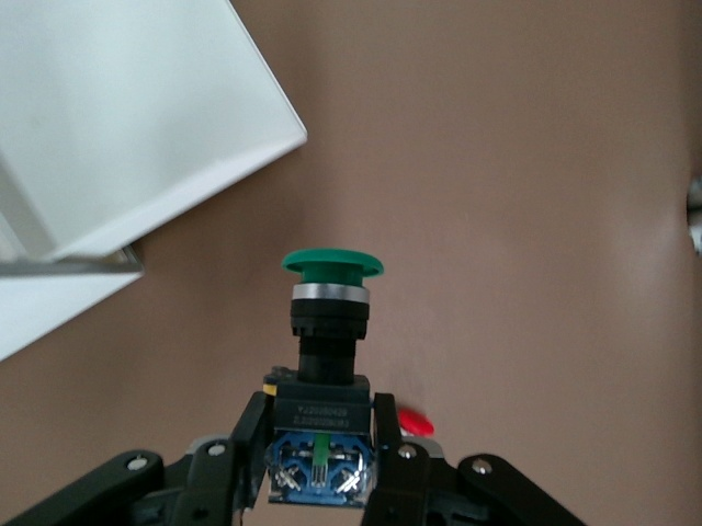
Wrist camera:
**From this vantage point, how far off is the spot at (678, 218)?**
44 centimeters

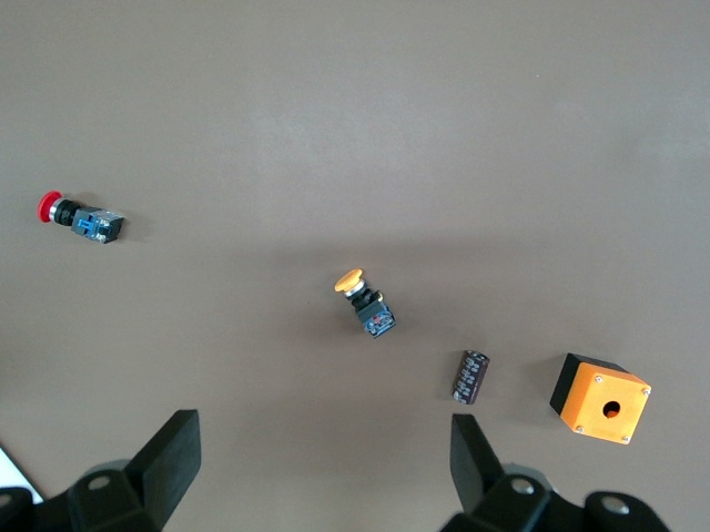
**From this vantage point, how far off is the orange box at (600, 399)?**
50 centimeters

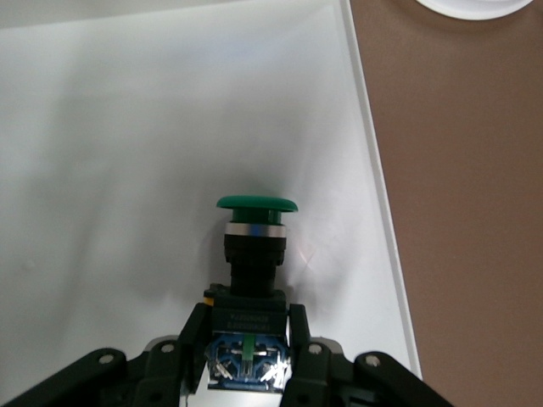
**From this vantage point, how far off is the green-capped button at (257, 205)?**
15 centimeters

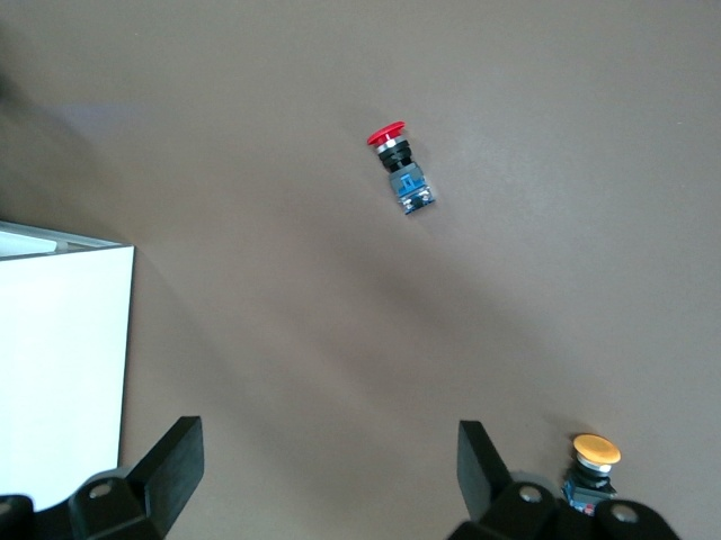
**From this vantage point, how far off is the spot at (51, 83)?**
48 centimeters

